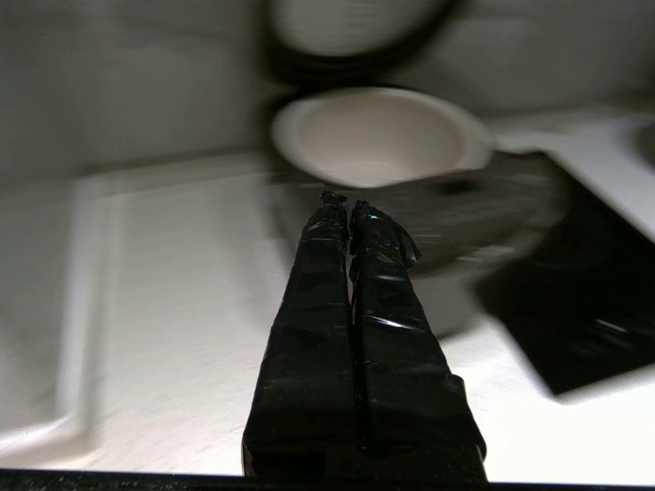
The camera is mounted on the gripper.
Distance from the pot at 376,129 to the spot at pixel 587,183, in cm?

About 40.1 centimeters.

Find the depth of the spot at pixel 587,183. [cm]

About 77.8 centimeters.

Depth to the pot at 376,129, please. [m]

About 0.635 meters.

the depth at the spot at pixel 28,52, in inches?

About 21.0 inches.

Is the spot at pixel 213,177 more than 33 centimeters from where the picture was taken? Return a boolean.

True

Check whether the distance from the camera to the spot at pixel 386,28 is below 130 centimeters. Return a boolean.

True

